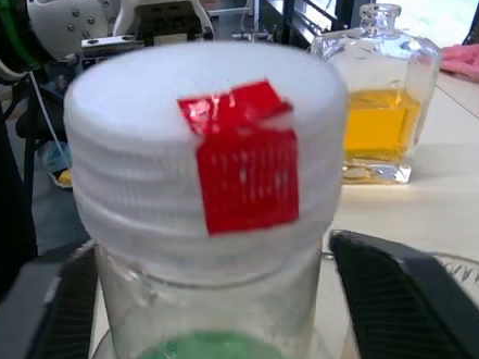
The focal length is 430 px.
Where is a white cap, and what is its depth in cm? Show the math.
Location: (137, 187)
Edge pixels: (74, 172), (342, 147)
Size in the image = sqrt((342 - 74)**2 + (172 - 147)**2) = 269 px
Actual size ~ 4.2 cm
Distance = focal length * actual size / size in the image = 430 * 4.2 / 269 = 6.7 cm
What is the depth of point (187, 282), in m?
0.07
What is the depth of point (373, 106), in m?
0.34
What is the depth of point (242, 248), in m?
0.06
